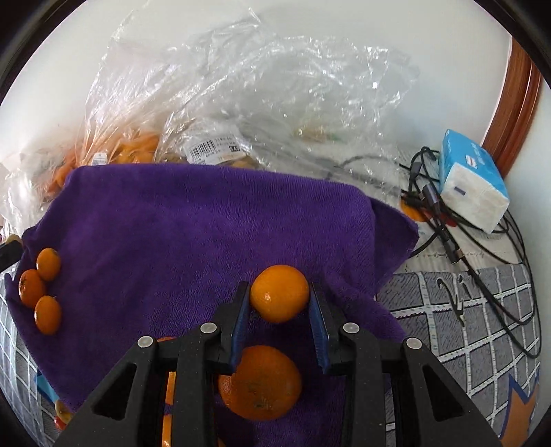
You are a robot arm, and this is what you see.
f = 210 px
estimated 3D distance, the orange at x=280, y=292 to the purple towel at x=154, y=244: 11.4 centimeters
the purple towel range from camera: 15.0 centimeters
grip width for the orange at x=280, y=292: 3.0 centimeters
